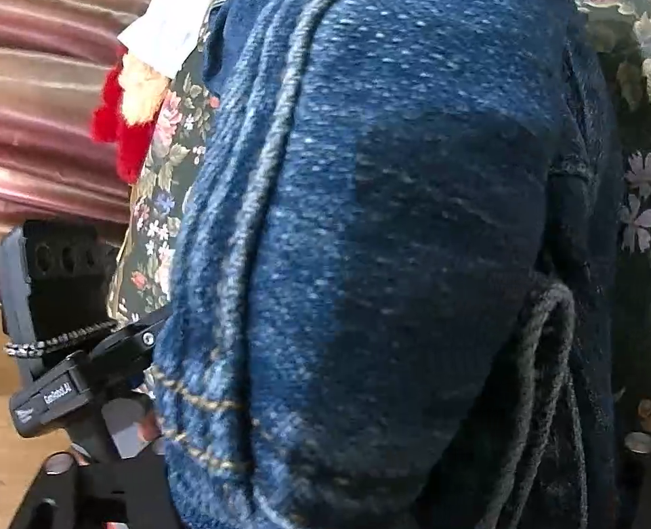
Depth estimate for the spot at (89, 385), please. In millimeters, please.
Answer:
About 151mm
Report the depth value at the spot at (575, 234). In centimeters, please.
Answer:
About 6.0cm
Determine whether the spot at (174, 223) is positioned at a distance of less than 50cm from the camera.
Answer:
Yes
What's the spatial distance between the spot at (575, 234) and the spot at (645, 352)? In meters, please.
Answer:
About 0.052m
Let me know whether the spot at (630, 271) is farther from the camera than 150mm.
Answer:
No
